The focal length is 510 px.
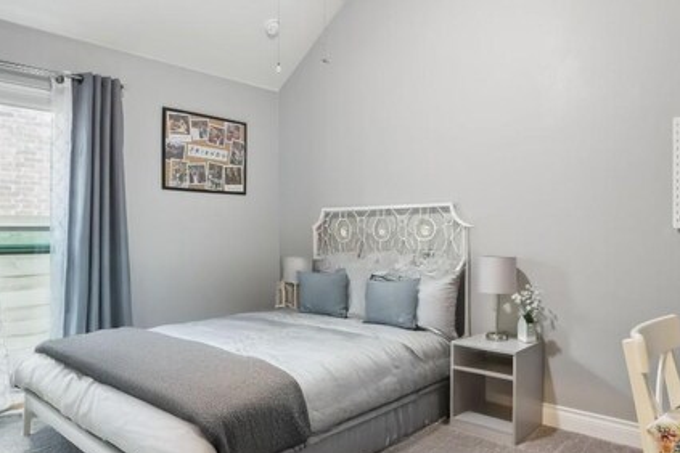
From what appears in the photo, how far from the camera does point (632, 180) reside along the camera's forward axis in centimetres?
276

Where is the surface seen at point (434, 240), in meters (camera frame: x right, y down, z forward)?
(0.70, 0.10, 3.68)

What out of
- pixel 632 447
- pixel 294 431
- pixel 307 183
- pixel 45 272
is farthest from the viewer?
pixel 307 183

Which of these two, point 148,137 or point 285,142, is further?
point 285,142

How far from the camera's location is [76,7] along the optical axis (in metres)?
3.49

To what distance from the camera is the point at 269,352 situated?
104 inches

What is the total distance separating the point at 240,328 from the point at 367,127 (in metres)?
1.90

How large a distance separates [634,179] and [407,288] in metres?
1.47

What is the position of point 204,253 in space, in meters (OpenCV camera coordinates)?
(-1.15, 0.23, 4.37)

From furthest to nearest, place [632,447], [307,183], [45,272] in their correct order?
1. [307,183]
2. [45,272]
3. [632,447]

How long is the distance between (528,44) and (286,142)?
2.41 meters

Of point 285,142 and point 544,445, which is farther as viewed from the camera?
point 285,142

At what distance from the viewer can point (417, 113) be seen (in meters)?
3.76

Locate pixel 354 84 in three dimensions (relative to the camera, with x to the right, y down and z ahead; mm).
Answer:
(125, -1179, 4227)

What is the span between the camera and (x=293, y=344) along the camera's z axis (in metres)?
2.82

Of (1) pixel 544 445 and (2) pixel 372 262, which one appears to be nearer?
(1) pixel 544 445

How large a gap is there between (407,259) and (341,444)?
1586mm

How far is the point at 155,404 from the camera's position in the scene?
6.67ft

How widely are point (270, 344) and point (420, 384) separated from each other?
90 cm

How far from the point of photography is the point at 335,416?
7.74 feet

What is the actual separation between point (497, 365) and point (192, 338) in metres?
1.88

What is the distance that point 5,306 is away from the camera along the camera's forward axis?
137 inches

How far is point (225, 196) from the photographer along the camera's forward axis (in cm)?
452
